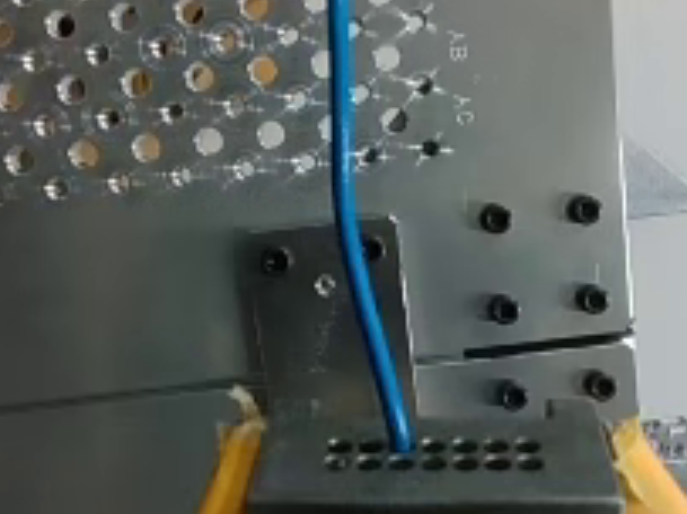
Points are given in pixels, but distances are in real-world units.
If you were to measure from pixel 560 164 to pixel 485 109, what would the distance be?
0.099ft

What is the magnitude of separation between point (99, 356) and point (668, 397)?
0.678 feet

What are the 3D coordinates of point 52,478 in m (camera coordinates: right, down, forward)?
(-0.098, 0.075, 0.348)

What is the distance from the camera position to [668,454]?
36.2 centimetres

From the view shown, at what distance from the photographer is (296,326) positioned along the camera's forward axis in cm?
33.5

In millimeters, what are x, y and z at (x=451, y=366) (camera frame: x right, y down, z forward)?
(36, 37, 338)

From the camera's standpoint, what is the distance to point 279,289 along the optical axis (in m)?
0.33

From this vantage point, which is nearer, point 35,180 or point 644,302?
point 35,180

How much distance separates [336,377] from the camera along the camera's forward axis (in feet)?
1.10

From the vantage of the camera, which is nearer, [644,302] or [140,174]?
[140,174]

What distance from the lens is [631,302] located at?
1.100 feet

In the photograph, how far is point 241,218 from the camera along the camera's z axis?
13.20 inches

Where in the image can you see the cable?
[346,89]

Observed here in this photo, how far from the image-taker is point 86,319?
341 mm

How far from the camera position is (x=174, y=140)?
33.3cm

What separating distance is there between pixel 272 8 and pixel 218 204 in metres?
0.06
